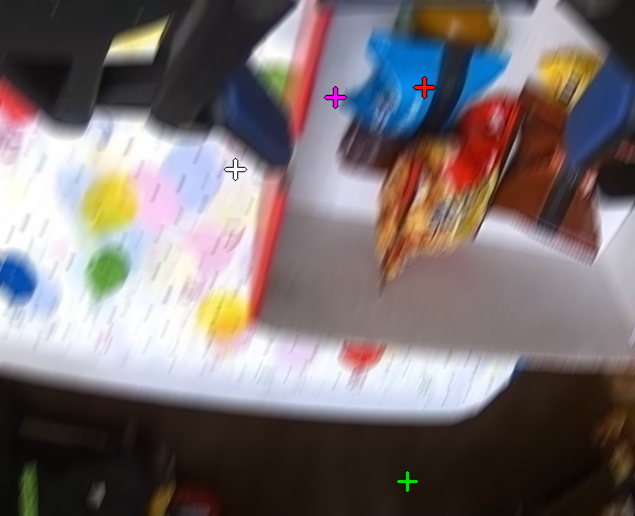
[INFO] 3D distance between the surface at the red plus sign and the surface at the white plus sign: 0.143 metres
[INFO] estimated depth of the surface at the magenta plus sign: 0.319 metres
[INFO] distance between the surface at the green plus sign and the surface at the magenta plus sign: 2.349 metres
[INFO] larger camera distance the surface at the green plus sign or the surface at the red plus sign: The surface at the green plus sign
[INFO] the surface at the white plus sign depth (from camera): 0.354 metres
